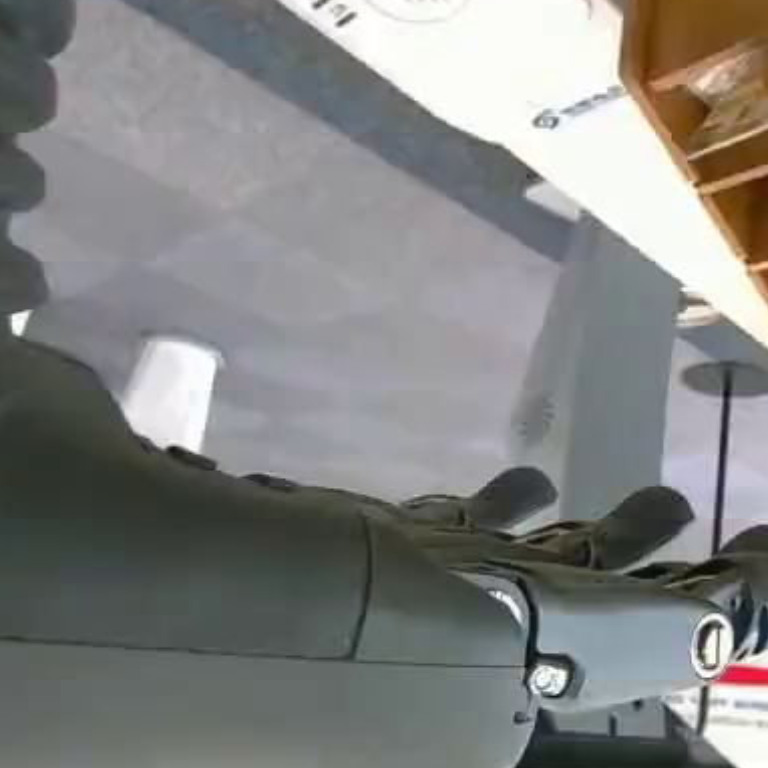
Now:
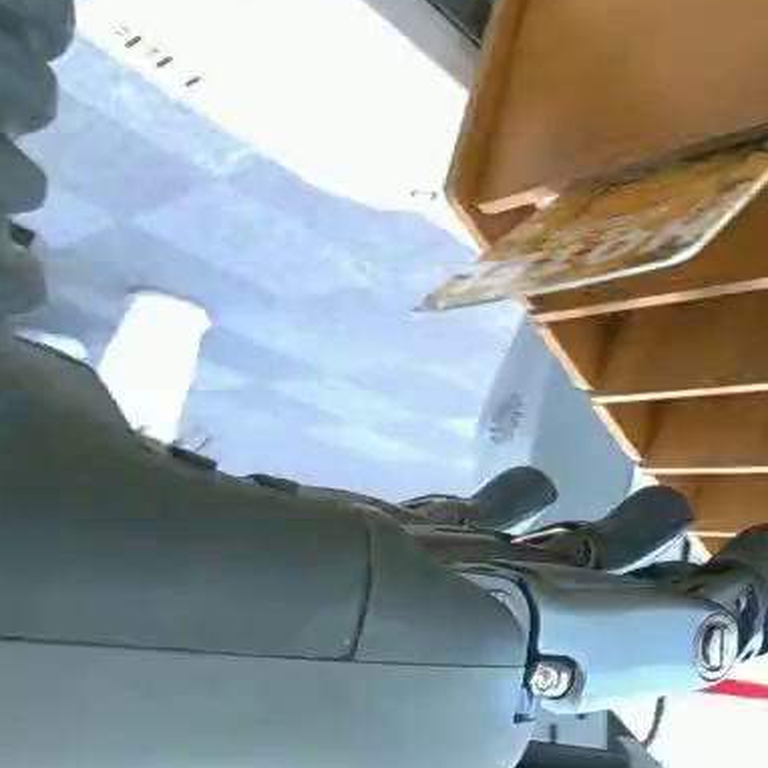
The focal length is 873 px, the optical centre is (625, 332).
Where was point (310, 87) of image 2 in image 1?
[461, 12]
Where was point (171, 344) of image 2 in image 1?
[190, 385]
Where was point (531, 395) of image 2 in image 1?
[562, 391]
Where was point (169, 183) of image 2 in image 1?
[181, 222]
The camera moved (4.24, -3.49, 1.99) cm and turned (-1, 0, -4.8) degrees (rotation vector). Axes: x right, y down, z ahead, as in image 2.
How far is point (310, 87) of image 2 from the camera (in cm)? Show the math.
In image 1: (461, 12)
Lens distortion: small
Corrected for the turn = (461, 12) rotated by (1, 0, 4.8) degrees = (488, -18)
Parallax in x = 488 - 310 = 178 px
Pixels from centre = 488 - 625 = -137 px
Depth = (focal length · move right - pixels from centre · move ahead) / parallax = (873 · 4.24 - (-137) · 1.99) / 178 = (3701.52 - (-272.63)) / 178 = 3974.15 / 178 = 22.3 cm
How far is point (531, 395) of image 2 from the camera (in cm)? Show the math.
In image 1: (562, 391)
Lens distortion: small
Corrected for the turn = (562, 391) rotated by (1, 0, 4.8) degrees = (558, 370)
Parallax in x = 558 - 531 = 27 px
Pixels from centre = 558 - 625 = -67 px
Depth = (focal length · move right - pixels from centre · move ahead) / parallax = (873 · 4.24 - (-67) · 1.99) / 27 = (3701.52 - (-133.33)) / 27 = 3834.85 / 27 = 142.0 cm
